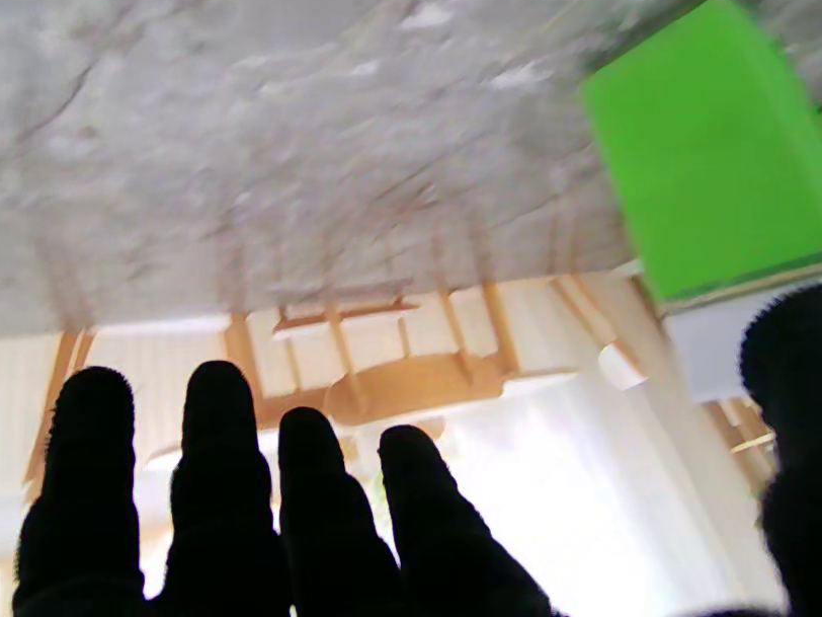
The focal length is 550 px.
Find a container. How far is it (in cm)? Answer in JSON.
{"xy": [723, 150], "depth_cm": 18.0}
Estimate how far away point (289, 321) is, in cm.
55.2
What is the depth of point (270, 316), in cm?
54.7
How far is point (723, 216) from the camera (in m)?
0.180
